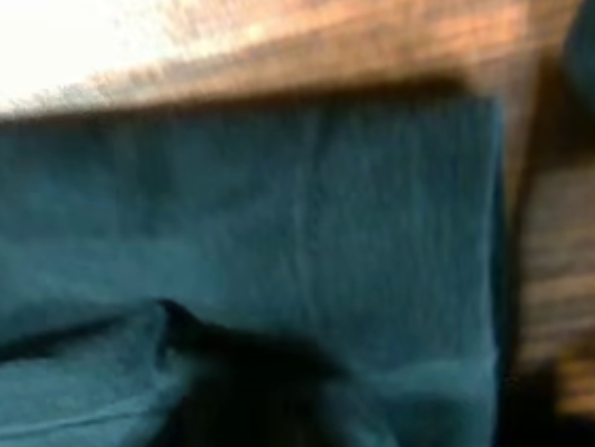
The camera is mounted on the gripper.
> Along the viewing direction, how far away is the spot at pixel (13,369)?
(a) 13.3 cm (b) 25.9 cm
a
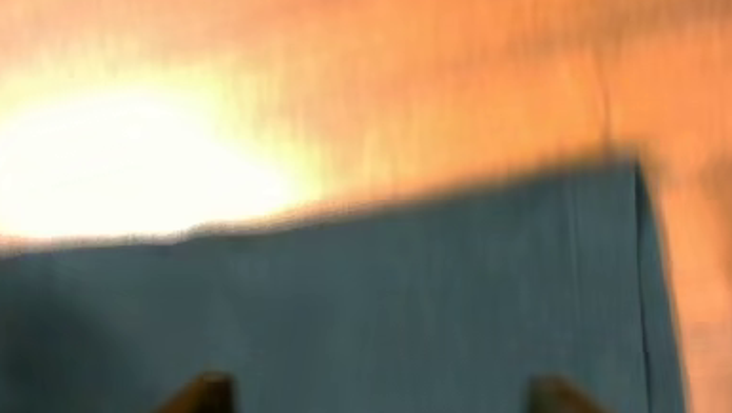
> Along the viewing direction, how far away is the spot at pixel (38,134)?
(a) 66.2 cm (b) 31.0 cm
b
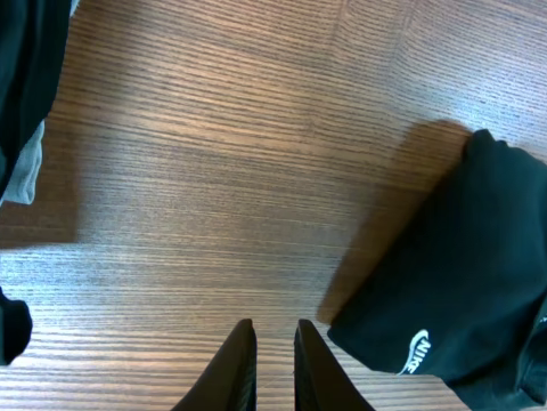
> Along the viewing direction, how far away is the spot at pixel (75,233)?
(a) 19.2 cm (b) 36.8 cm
a
